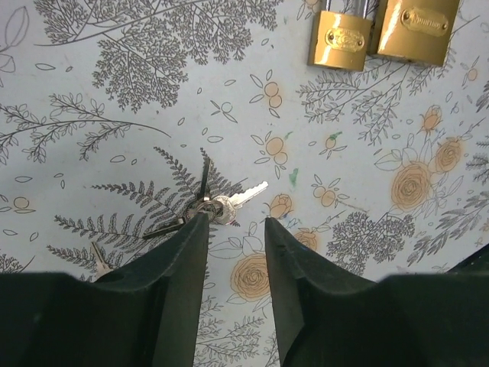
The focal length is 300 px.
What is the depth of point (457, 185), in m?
0.26
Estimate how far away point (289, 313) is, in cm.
7.8
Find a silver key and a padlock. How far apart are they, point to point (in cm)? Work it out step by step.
Silver key: pixel (233, 202), depth: about 20.5 cm
Padlock: pixel (340, 34), depth: about 18.2 cm
Gap in the image plane: about 12.3 cm
Depth gap = 20.5 - 18.2 = 2.3 cm
Distance = sqrt(gap in the image plane^2 + depth gap^2) = sqrt(12.3^2 + 2.3^2) = 12.5 cm
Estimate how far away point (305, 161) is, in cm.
21.1
